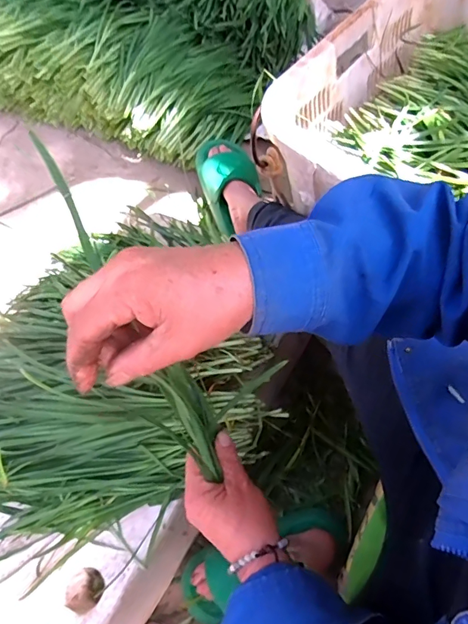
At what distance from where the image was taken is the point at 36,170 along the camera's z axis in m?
1.149

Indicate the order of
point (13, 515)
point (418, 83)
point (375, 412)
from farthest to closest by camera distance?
1. point (418, 83)
2. point (13, 515)
3. point (375, 412)

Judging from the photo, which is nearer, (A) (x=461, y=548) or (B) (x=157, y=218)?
(A) (x=461, y=548)

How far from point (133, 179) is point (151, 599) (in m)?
0.870

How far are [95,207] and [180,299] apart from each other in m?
0.904

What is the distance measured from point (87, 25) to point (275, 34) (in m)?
0.412

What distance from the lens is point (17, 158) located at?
3.829 feet

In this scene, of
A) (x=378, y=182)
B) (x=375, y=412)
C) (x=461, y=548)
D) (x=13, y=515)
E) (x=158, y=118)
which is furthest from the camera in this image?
(x=158, y=118)

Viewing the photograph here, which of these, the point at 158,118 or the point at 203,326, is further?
the point at 158,118

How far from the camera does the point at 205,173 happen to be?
90.2cm

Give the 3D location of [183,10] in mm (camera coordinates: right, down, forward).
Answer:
(-101, -668, 1059)

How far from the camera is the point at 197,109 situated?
1003mm

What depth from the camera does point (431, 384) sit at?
43.3 centimetres

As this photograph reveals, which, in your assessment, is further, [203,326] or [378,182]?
[378,182]

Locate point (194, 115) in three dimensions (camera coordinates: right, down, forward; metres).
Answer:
(-0.076, -0.417, 1.001)

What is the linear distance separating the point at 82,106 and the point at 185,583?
3.244 ft

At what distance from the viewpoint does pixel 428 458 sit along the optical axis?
0.391 metres

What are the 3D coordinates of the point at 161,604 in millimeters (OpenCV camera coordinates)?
(-110, 464, 674)

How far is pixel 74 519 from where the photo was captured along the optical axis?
1.929ft

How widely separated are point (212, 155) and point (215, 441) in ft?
2.240

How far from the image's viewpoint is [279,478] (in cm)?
68.5

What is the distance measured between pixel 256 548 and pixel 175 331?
0.210 meters

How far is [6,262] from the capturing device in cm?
105.3
